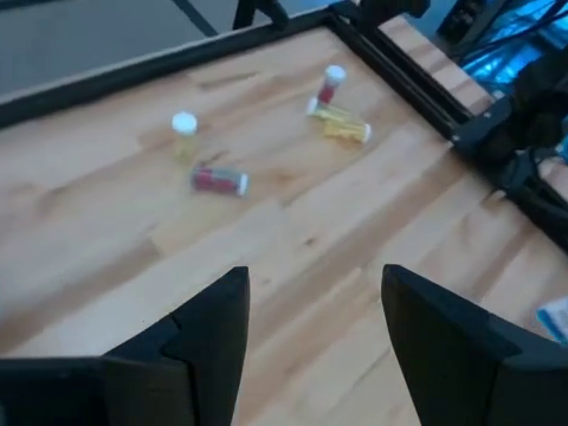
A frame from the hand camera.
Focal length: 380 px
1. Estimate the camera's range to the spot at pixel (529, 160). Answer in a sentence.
Relative to the camera, the spot at pixel (529, 160) sits at a depth of 59.7 cm.
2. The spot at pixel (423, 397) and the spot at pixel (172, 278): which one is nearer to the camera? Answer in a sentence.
When the spot at pixel (423, 397) and the spot at pixel (172, 278) are compared by distance to the camera, the closer is the spot at pixel (423, 397).
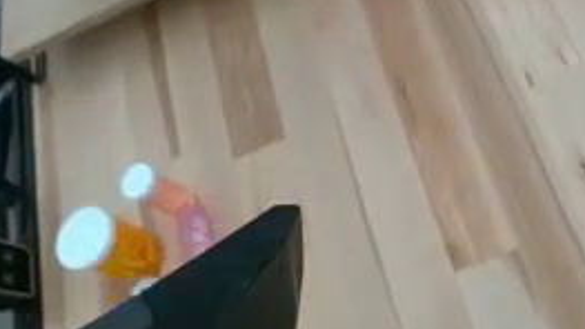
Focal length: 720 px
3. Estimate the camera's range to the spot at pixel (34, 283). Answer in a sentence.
Relative to the camera, the spot at pixel (34, 283) sits at a depth of 60.6 cm.
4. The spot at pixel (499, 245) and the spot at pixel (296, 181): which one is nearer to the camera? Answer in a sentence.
When the spot at pixel (499, 245) and the spot at pixel (296, 181) are compared by distance to the camera, the closer is the spot at pixel (499, 245).
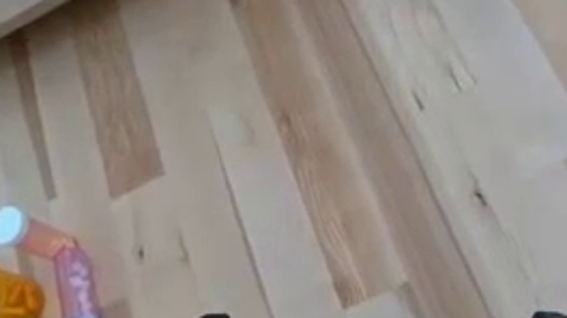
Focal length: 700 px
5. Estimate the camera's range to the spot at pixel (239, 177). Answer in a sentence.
Relative to the camera, the spot at pixel (239, 177) sits at a depth of 48.0 cm.
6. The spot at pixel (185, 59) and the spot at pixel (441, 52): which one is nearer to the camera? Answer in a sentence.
When the spot at pixel (185, 59) and the spot at pixel (441, 52) are compared by distance to the camera, the closer is the spot at pixel (441, 52).
